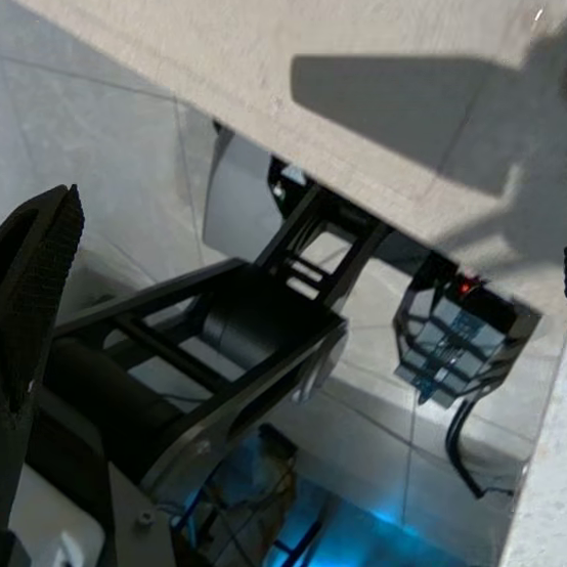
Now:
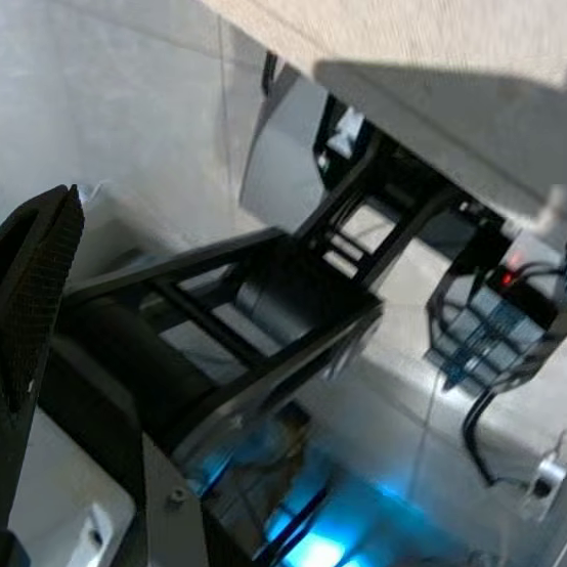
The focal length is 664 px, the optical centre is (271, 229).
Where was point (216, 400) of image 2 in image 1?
[181, 426]
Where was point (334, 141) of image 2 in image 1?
[287, 171]
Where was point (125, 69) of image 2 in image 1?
[82, 119]
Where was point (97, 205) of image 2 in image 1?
hidden
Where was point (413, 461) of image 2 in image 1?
[403, 482]
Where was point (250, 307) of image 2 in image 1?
[216, 338]
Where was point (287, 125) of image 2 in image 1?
[241, 159]
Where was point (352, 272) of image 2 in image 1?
[314, 294]
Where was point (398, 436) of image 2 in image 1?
[385, 458]
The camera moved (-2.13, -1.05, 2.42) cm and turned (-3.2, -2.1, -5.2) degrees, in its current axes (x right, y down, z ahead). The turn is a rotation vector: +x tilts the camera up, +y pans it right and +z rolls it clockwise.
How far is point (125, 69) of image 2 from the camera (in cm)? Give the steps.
In image 1: (82, 119)
Lens distortion: small
Without the rotation = (82, 119) rotated by (3.2, 2.1, 5.2) degrees = (118, 66)
Parallax in x = 118 - 125 = -7 px, too small to triangulate
Depth by eye: about 161.6 cm
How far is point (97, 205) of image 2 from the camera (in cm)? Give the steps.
In image 1: hidden, so can't triangulate
Depth by eye: about 199.7 cm
